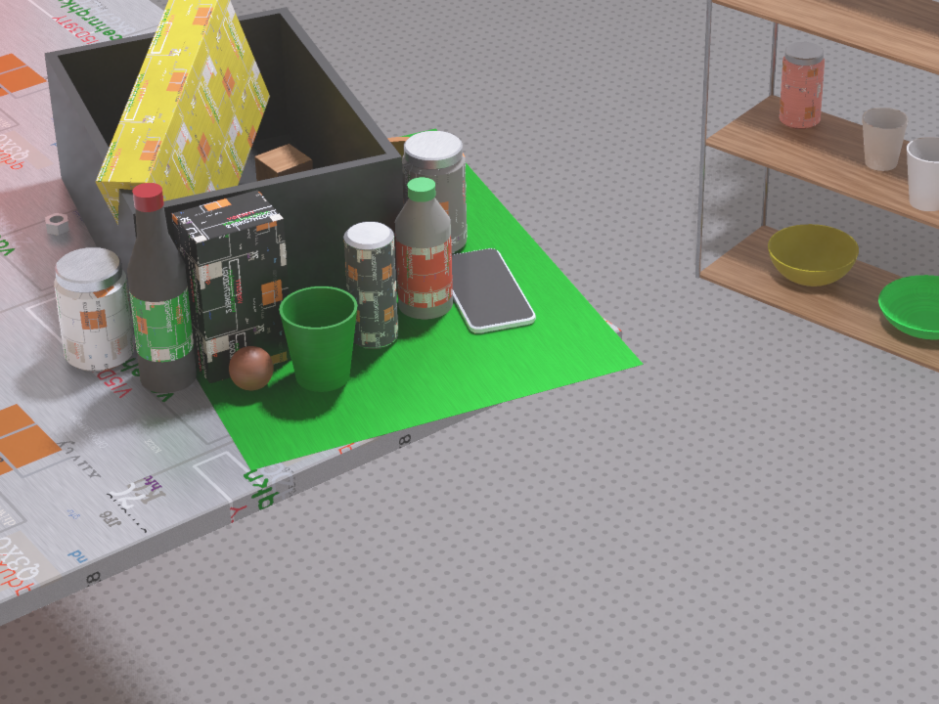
Query: Find the distance between the surface at (419, 220) and the camera.
Result: 2.53 meters.
Query: What distance is the nut located at (57, 224) from the camera at?
Result: 2.75 meters.
Query: How far from the camera would you say the box located at (188, 107) is?
Result: 2.57 meters.
Query: The surface at (302, 462) is less than 3 meters from camera, true? (yes/no)
Result: Yes.
